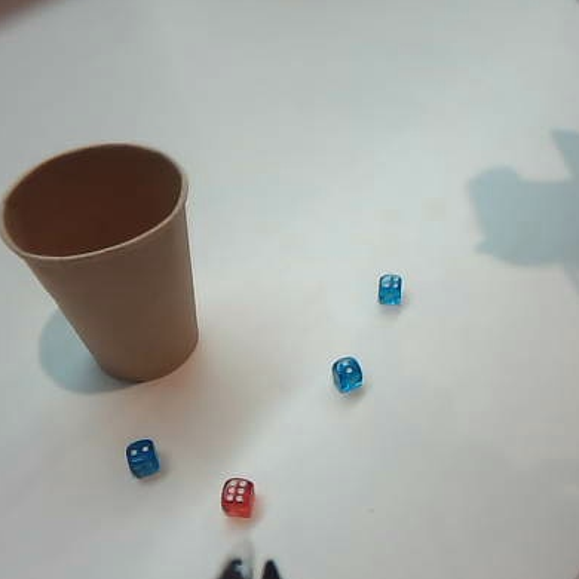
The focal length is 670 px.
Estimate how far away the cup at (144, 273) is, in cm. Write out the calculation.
Physical size ≈ 10.5 cm
Edge pixels: (55, 157), (196, 340)
Size in the image = √((196 - 55)² + (340 - 157)²) = 231 px
Distance from the camera = focal length · physical size / size in the image = 670 · 10.5 / 231 = 30.5 cm
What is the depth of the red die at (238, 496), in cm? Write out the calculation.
Physical size ≈ 1.5 cm
Edge pixels: (238, 478), (238, 515)
Size in the image = 515 - 478 = 37 px
Distance from the camera = focal length · physical size / size in the image = 670 · 1.5 / 37 = 27.2 cm
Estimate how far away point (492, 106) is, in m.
0.475
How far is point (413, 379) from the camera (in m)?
0.322
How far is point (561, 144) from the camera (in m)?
0.441
